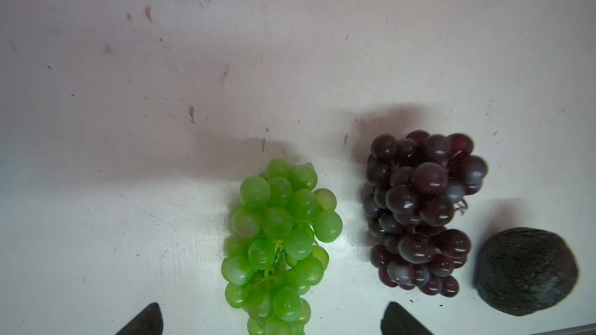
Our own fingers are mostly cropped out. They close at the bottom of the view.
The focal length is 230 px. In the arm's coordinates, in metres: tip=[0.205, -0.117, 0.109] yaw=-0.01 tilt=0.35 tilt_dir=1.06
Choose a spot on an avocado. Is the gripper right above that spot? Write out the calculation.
Avocado: at (526, 271)
Spot straight below the gripper: (253, 257)
Gap right in the picture ≈ 0.232 m
Gap up in the picture ≈ -0.033 m
Picture right, in the arm's axes = (cos(yaw), sin(yaw)) = (cos(-0.01), sin(-0.01)) = (1.000, -0.010)
Picture up, in the arm's axes = (-sin(yaw), cos(yaw)) = (0.010, 1.000)
Move = gap right × picture right + gap up × picture up = 0.232 × (1.000, -0.010) + (-0.033) × (0.010, 1.000) = (0.232, -0.035) m
New position = tip + move = (0.205, -0.117) + (0.232, -0.035) = (0.437, -0.152) m
Length of the move = √(0.232² + (-0.035)²) = 0.235 m
Lined up (within 0.02 m)? 0.235 ≥ 0.02, so no
